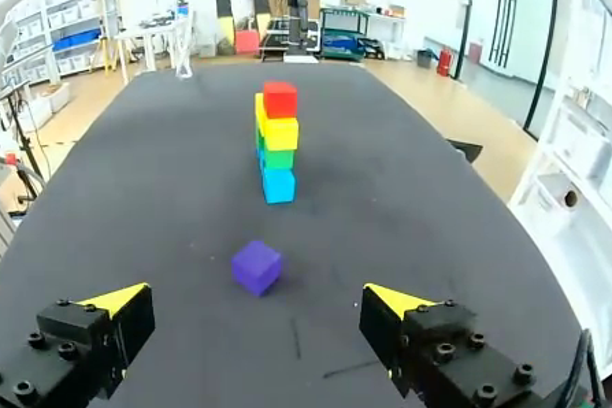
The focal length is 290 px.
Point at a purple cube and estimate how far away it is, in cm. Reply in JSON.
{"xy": [256, 266], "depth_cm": 22.6}
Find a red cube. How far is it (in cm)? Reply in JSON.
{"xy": [281, 95], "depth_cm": 28.2}
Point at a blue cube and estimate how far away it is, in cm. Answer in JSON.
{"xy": [278, 182], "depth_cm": 31.5}
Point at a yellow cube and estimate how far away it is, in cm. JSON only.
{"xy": [281, 132], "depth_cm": 29.0}
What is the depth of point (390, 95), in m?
0.623
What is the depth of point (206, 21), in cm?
352.4
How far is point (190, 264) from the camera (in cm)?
25.7
